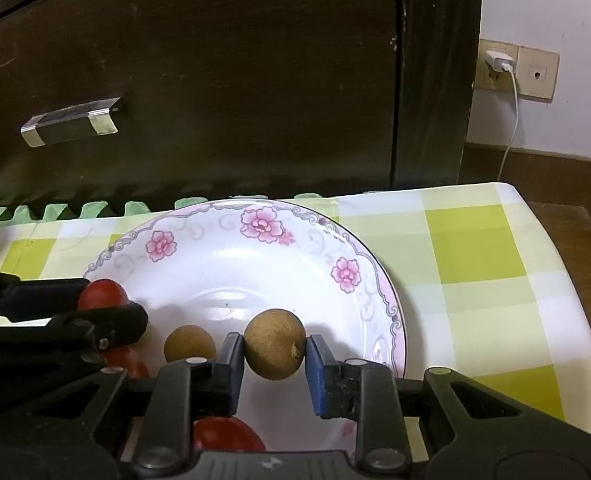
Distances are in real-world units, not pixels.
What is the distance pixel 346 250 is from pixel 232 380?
110 mm

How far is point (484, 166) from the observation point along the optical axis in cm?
67.3

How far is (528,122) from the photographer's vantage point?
0.605m

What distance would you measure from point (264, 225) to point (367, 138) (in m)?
0.090

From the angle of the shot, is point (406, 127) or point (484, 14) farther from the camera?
point (484, 14)

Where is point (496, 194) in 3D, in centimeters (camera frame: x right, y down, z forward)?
(14.1, -3.2, 24.3)

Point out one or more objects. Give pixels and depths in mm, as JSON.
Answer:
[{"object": "round brown longan", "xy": [273, 344], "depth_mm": 137}, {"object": "metal handle", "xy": [73, 122], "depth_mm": 232}, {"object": "dark wooden cabinet", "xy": [215, 64], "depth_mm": 218}, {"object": "white bowl", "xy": [364, 255], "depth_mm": 190}]

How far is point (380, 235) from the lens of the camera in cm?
23.9

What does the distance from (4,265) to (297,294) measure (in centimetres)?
25.7

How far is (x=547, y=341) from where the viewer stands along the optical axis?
174mm

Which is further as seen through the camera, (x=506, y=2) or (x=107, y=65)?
(x=506, y=2)

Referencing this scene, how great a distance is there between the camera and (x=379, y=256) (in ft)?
0.752

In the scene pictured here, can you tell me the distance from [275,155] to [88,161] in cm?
15.4

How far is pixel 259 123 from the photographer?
9.66 inches

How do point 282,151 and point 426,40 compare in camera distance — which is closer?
point 426,40

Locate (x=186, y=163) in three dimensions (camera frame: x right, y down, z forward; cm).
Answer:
(-7.9, -5.6, 27.2)

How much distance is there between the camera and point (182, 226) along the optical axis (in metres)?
0.230

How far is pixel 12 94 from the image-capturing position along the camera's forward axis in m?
0.233
